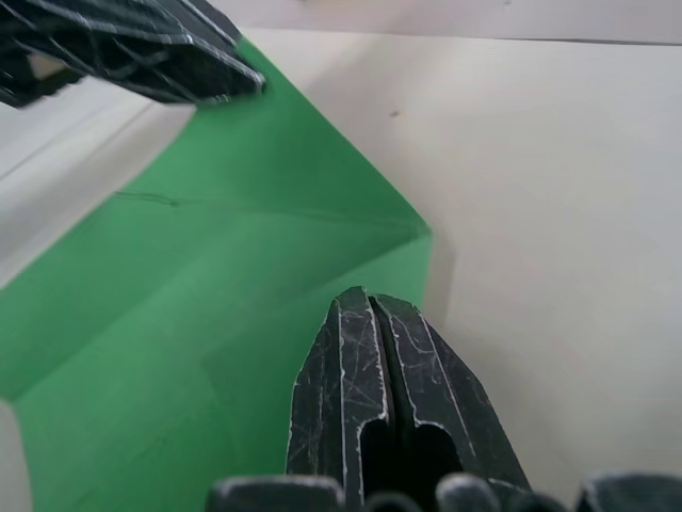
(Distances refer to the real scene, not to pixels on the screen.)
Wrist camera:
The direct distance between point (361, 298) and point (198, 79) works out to 7.1 centimetres.
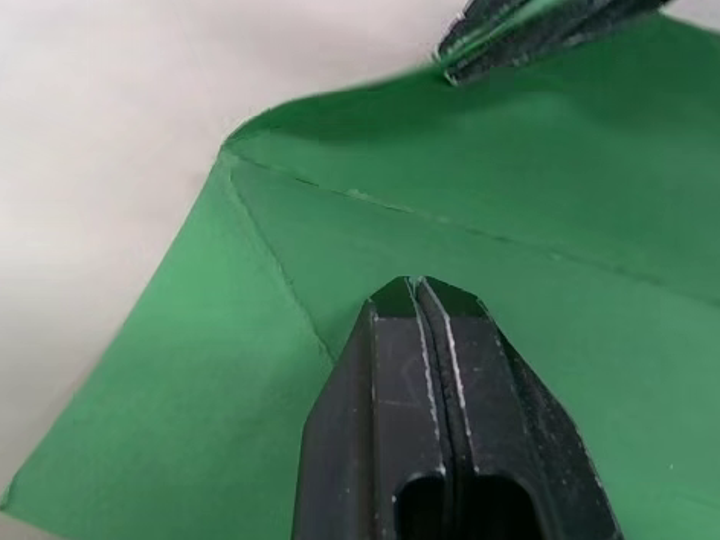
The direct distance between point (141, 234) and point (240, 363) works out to 3.7 centimetres.
